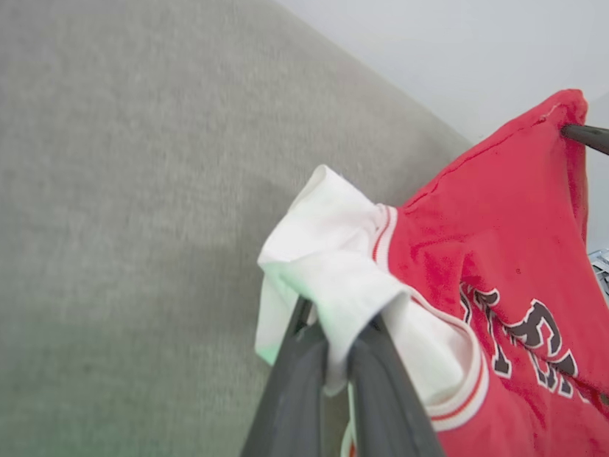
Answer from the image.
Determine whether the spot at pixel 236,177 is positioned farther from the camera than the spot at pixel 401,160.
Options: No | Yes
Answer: No
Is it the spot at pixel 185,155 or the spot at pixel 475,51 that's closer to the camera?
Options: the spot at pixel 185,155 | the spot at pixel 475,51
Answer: the spot at pixel 185,155
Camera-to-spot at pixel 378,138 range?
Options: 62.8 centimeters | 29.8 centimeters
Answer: 29.8 centimeters
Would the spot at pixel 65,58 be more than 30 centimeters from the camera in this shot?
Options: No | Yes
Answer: No
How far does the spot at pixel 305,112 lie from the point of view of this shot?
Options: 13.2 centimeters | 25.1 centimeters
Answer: 25.1 centimeters
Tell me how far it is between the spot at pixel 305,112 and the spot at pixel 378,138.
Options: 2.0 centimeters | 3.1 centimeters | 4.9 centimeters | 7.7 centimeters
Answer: 7.7 centimeters
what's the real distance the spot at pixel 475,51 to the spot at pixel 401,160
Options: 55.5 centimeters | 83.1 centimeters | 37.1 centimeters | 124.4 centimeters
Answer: 37.1 centimeters
